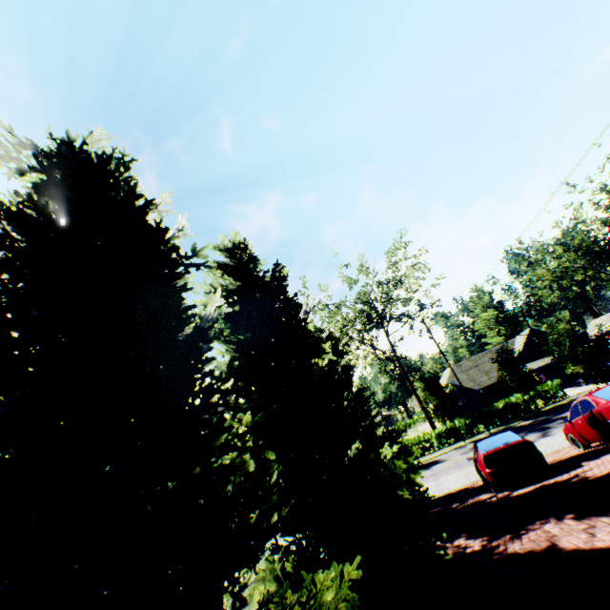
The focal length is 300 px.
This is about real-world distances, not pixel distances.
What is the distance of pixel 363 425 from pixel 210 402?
10731 millimetres

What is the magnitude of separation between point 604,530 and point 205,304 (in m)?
9.94

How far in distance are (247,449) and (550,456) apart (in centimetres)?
1767

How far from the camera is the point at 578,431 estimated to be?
11.4 meters

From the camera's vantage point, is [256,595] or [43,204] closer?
[43,204]

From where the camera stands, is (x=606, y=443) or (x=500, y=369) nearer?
(x=606, y=443)

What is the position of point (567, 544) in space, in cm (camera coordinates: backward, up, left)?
(-526, -414, -453)

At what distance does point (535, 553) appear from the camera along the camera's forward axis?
540 cm

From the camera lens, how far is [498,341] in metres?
74.1

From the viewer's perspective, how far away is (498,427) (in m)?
28.5

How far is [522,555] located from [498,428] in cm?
2754

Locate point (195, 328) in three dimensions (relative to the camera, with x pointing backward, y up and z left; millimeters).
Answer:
(-3984, -305, 1426)

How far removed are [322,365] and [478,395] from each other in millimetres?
39547

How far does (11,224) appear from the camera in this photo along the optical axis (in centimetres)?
356

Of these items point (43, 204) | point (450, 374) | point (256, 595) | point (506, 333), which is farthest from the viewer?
point (506, 333)

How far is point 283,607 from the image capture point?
11.5 ft

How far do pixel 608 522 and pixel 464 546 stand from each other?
2.85m

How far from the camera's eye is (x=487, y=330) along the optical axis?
79.6 meters

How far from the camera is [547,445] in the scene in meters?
17.2

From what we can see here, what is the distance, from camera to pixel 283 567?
5789 mm

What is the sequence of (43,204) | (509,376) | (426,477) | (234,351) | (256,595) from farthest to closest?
(509,376) > (426,477) > (234,351) > (256,595) > (43,204)

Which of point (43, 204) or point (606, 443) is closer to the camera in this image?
point (43, 204)

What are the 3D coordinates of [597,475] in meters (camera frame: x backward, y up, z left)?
(-7.59, -4.24, -7.27)
